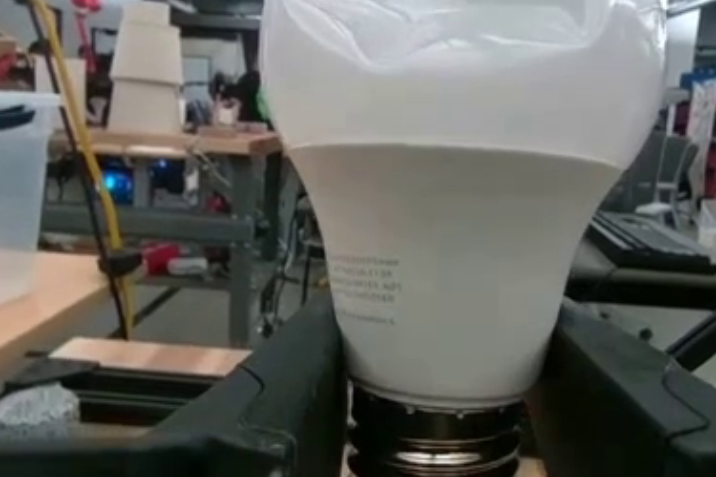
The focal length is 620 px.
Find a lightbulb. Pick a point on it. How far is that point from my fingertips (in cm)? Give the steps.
Where the fingertips would meet: at (438, 321), depth ~ 11.0 cm
Lightbulb: at (463, 20), depth ~ 7.5 cm
Forward = object depth - fingertip depth = 7.5 - 11.0 = -3.5 cm
Right of the fingertips ~ 0.0 cm
Down from the fingertips ~ -4.2 cm
Total distance = sqrt(forward**2 + right**2 + down**2) = sqrt((-3.5)**2 + 0.0**2 + (-4.2)**2) = 5.5 cm
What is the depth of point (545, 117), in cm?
7.4
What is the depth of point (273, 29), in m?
0.083
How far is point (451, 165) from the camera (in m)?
0.074
